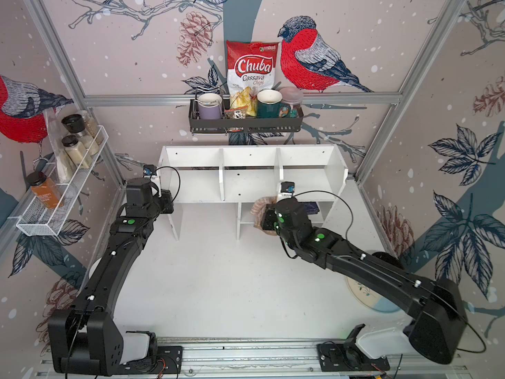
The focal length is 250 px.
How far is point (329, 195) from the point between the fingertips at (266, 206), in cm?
19.4
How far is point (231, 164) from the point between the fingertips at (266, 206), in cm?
19.8
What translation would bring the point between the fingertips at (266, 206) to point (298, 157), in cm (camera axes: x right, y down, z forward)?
11.6, -16.9, 6.0
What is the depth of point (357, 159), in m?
1.242
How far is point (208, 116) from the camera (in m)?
0.848
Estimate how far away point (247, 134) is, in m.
1.131
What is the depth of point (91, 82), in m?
0.927
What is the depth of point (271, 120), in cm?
85.2
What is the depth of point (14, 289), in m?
0.661
